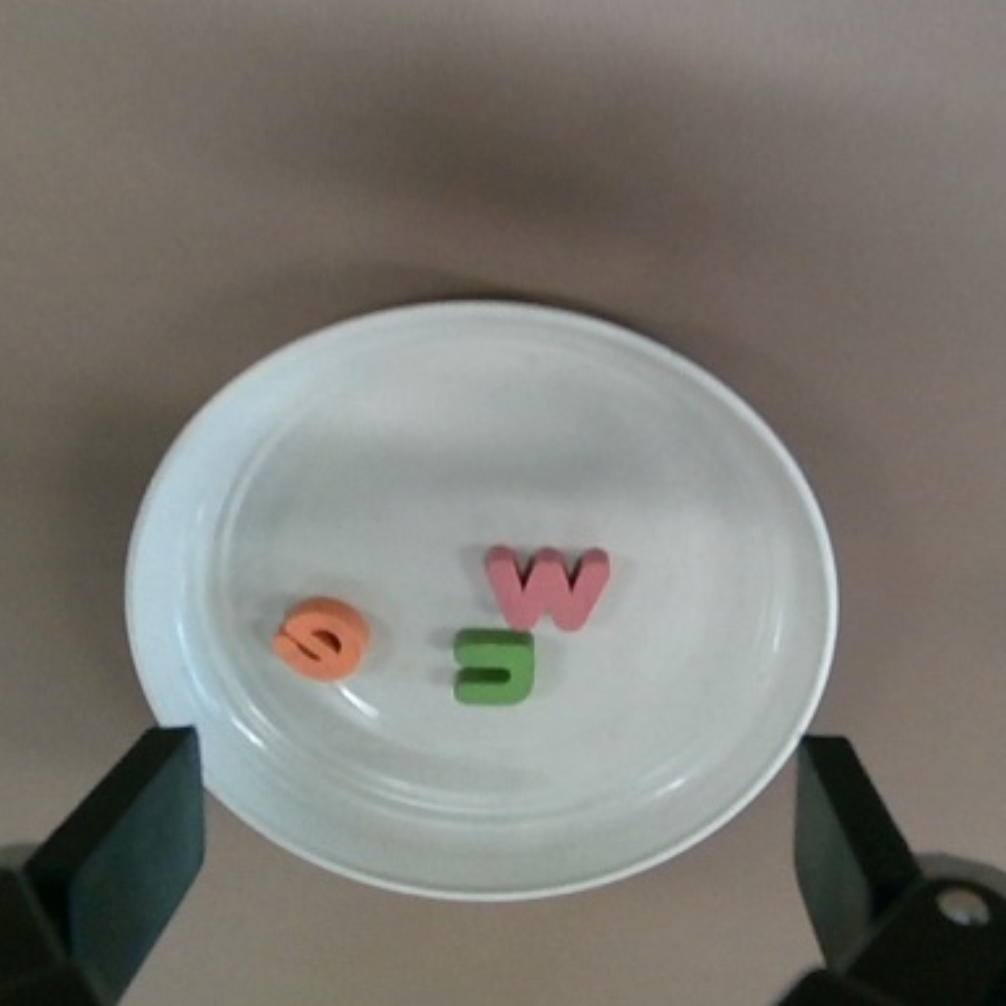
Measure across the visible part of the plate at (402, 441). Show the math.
Physical size ≈ 19.5 cm
Opposite edges: (129, 600), (835, 600)
Apparent size = 835 − 129 = 706 px
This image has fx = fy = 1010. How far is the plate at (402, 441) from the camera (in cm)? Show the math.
Depth = focal length × physical size ÷ apparent size = 1010 × 19.5 ÷ 706 = 27.9 cm
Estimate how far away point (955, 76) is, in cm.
25.4
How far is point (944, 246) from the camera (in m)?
0.27
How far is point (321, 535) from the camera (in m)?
0.29
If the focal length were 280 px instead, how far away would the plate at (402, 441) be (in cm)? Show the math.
Depth = focal length × physical size ÷ apparent size = 280 × 19.5 ÷ 706 = 7.7 cm
